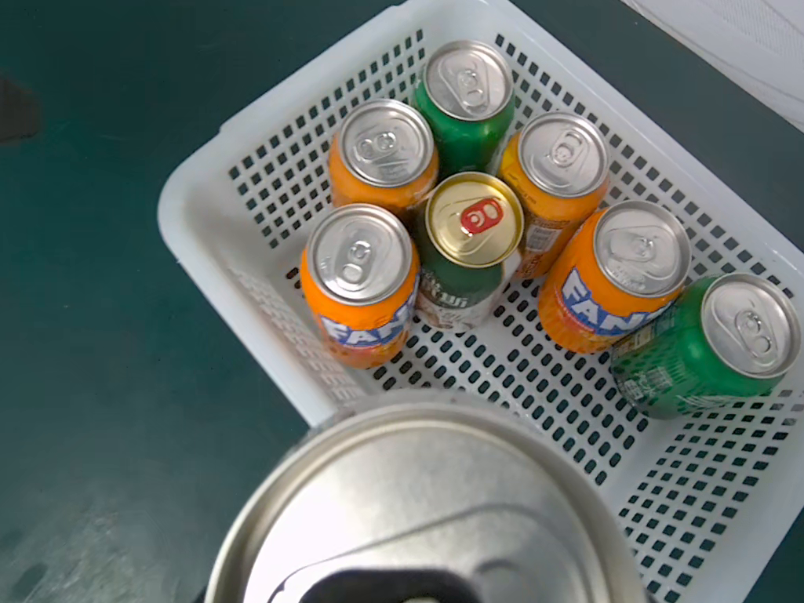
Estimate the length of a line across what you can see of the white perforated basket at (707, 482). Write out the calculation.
Physical size ≈ 35.5 cm
Edges: (269, 91), (785, 533)
Size in the image = √((785 - 269)² + (533 - 91)²) = 679 px
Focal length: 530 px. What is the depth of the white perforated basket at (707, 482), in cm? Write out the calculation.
Depth = focal length × physical size / size in the image = 530 × 35.5 / 679 = 27.7 cm
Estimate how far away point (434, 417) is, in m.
0.07
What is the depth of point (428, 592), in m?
0.06
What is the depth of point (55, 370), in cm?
36.5
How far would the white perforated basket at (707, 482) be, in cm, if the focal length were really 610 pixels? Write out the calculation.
Depth = focal length × physical size / size in the image = 610 × 35.5 / 679 = 31.9 cm
